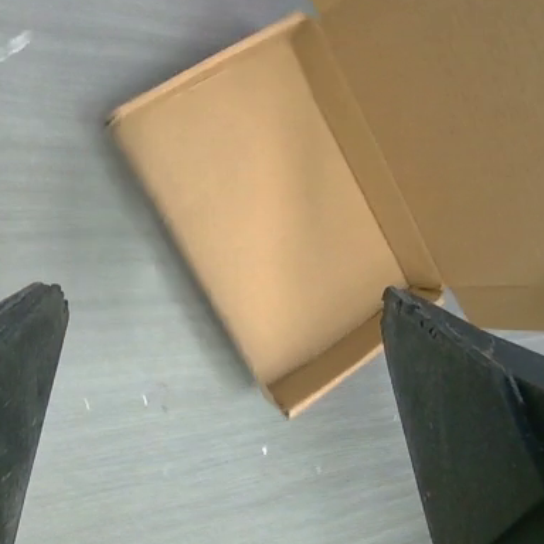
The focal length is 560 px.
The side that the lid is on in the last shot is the right.
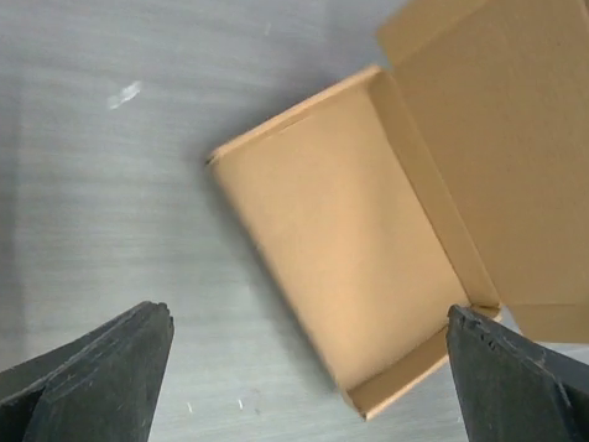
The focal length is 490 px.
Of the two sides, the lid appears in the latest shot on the right.
